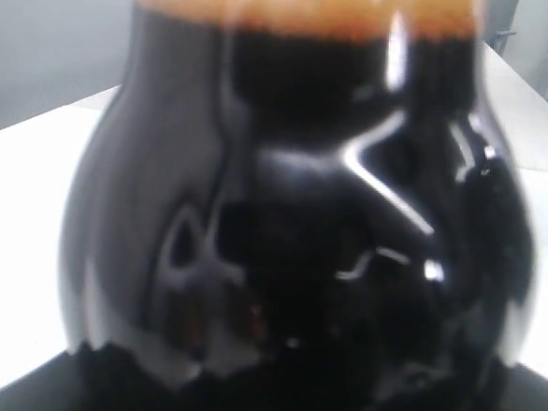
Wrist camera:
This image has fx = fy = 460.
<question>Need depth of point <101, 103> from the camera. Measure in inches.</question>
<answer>24.3 inches</answer>
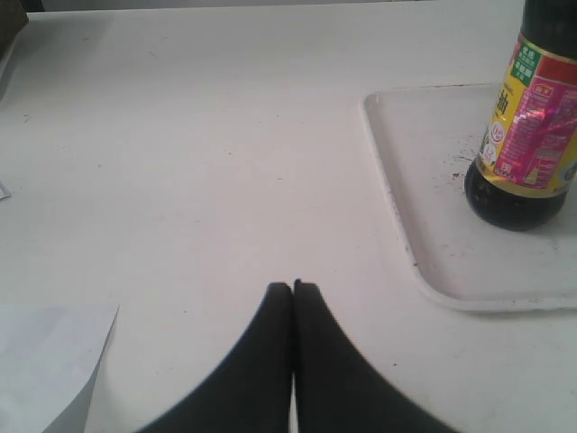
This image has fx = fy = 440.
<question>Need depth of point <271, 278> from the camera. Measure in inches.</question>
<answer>11.5 inches</answer>
